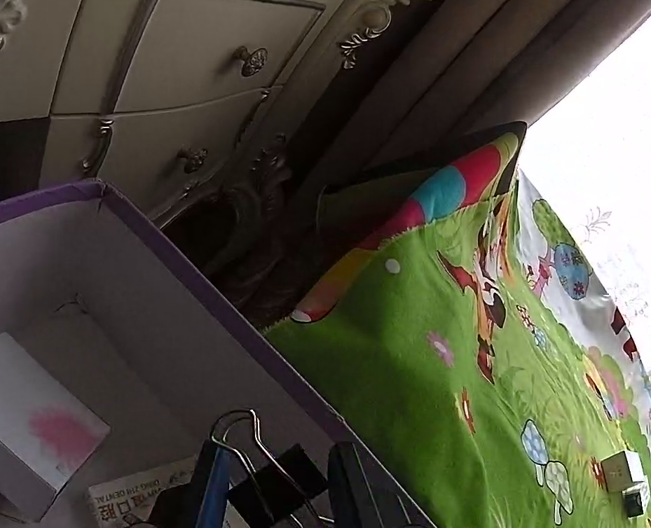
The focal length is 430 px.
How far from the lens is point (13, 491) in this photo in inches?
5.59

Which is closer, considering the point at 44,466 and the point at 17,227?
the point at 44,466

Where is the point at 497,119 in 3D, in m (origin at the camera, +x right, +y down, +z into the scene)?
(0.209, -0.180, 0.475)

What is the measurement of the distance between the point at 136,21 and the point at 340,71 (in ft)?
1.03

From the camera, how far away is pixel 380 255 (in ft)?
0.84

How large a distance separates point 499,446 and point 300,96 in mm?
412

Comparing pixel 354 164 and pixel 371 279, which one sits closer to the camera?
pixel 371 279

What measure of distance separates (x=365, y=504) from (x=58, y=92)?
27.1 centimetres

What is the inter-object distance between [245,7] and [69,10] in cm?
12.9

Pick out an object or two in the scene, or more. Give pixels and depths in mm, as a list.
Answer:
- black binder clip (277, 489): 104 mm
- open purple box (3, 206): 159 mm

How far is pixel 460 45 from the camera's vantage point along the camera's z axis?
44.7 cm

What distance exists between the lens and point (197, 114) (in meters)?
0.34

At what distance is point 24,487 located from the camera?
0.14 meters

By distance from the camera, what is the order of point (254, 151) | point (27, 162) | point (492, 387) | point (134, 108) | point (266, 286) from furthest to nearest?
point (266, 286) > point (254, 151) > point (492, 387) > point (134, 108) > point (27, 162)

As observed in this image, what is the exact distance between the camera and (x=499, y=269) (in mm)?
487

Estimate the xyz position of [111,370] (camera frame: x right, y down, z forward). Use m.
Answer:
(-0.141, 0.067, 0.255)

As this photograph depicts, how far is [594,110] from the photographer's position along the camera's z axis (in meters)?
0.62

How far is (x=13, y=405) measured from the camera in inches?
6.37
